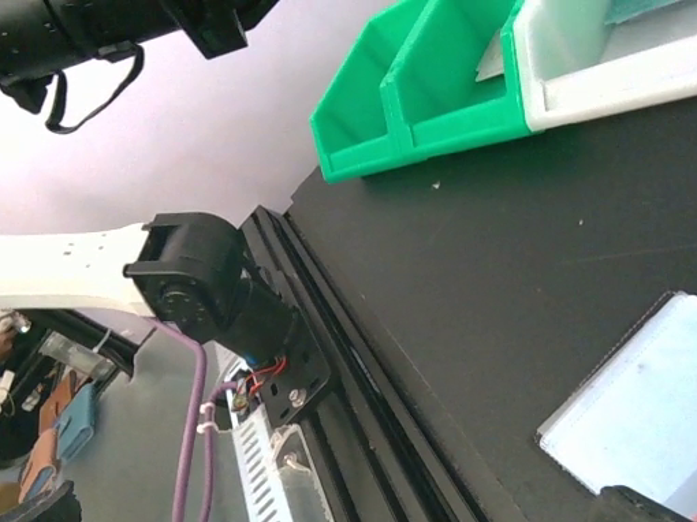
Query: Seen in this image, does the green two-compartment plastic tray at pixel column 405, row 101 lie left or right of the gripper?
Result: right
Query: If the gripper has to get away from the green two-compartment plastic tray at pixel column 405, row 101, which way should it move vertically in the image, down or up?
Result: down
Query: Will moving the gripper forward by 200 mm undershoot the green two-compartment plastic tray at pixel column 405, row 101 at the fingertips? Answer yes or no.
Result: yes
